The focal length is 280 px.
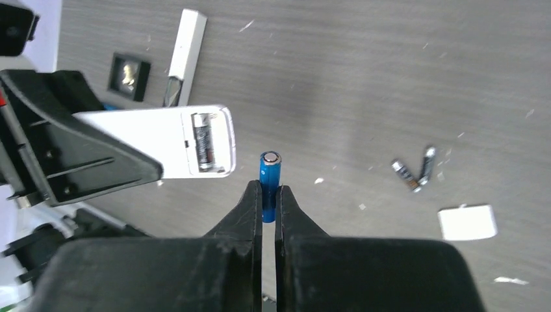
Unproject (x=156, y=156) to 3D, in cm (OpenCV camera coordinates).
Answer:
(-9.1, 0.0, 21.2)

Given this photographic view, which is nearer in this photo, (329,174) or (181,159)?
(181,159)

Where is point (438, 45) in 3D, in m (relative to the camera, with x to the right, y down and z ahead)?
(0.181, -0.124, 0.312)

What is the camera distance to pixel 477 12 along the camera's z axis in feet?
0.971

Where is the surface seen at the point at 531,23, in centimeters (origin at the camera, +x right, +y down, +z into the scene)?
(25.5, -13.4, 28.0)

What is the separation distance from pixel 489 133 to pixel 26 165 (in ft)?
1.394

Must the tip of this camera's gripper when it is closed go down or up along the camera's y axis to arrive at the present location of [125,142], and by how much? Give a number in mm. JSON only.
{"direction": "up", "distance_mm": 28}

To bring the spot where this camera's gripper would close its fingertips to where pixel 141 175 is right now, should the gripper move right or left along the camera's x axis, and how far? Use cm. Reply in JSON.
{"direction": "left", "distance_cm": 9.9}

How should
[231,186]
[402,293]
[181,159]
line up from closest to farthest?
[402,293] → [181,159] → [231,186]

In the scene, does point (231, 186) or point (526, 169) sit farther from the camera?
point (231, 186)

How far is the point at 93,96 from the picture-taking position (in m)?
0.243

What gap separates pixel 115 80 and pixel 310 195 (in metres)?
0.391

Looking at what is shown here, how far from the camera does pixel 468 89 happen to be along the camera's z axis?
30.4cm

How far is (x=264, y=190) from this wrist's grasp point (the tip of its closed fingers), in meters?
0.018

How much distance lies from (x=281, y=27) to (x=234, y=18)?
78mm

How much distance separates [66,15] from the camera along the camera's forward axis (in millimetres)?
549

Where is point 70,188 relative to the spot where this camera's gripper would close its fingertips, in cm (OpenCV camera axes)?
(-15.6, 0.8, 6.4)

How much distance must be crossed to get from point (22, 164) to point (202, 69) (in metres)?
0.281

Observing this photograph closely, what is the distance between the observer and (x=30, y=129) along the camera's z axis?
0.197 meters

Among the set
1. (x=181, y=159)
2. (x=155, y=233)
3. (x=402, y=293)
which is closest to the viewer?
(x=402, y=293)

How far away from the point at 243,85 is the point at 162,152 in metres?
0.226

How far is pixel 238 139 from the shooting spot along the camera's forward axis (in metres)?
0.419

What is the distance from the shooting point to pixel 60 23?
1.828 feet

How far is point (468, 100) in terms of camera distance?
30.5cm

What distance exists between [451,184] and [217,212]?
32.3 centimetres

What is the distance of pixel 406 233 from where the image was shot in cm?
33.8
